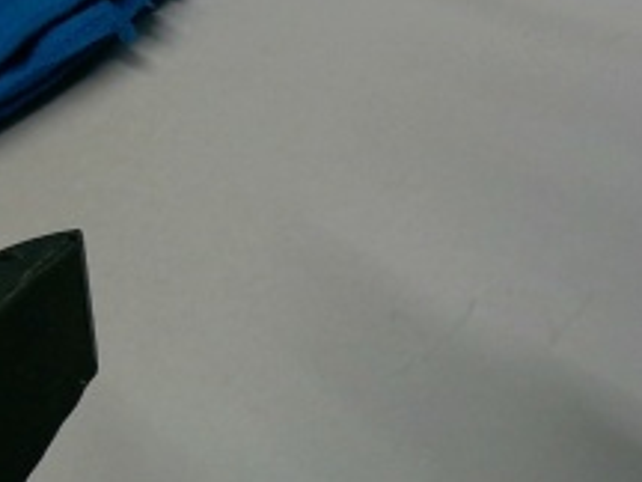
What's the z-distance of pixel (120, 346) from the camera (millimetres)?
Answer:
161 millimetres.
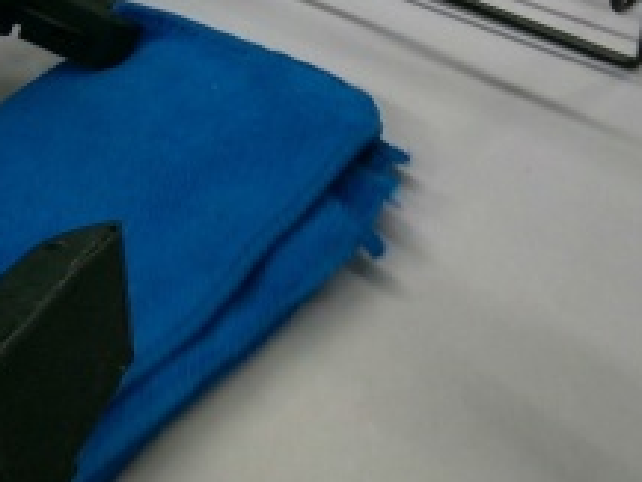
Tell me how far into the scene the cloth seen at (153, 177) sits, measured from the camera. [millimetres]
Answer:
210 millimetres.
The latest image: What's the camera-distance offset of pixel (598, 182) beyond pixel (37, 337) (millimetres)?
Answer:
112 millimetres.
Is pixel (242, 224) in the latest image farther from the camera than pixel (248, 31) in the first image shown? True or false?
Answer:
False.
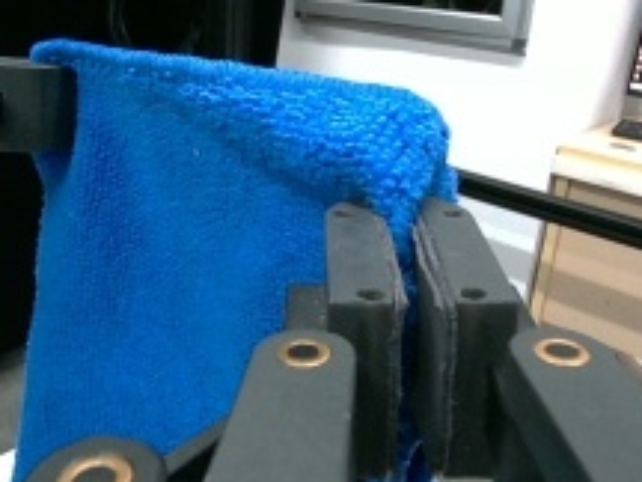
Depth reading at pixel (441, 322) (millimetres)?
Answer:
80 millimetres.
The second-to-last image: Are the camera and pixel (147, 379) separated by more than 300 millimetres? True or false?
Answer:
False.
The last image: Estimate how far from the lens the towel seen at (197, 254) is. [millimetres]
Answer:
163 millimetres.
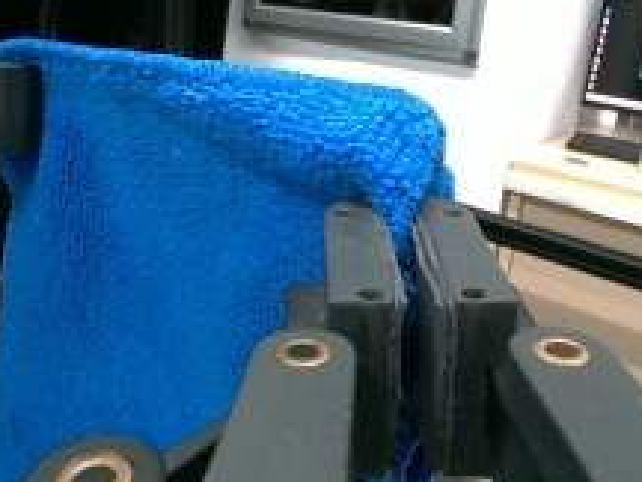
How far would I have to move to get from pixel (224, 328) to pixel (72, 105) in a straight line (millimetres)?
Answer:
76 millimetres.
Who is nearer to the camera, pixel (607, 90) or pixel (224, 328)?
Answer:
Pixel (224, 328).
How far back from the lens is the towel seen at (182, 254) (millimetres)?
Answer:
161 millimetres.
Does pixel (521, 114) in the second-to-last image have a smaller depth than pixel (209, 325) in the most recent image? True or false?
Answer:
False.
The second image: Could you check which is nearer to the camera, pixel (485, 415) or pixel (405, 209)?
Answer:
Pixel (485, 415).
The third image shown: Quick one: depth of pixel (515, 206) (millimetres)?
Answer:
1104 millimetres.
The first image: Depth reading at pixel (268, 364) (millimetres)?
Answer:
149 millimetres.
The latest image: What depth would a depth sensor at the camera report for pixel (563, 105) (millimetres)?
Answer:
1505 millimetres.
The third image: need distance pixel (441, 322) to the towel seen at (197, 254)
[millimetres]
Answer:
95 millimetres.
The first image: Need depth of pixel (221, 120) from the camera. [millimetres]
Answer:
198 millimetres.
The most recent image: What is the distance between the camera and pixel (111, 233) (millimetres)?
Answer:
175 millimetres.
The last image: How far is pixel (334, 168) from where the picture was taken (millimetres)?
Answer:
108 millimetres.
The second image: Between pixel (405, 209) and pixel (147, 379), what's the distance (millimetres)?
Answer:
87 millimetres.
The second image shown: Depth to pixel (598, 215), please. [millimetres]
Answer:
178 millimetres.
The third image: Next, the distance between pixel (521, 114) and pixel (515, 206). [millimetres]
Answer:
352 millimetres.
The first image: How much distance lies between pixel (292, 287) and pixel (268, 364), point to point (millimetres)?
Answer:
20 millimetres.
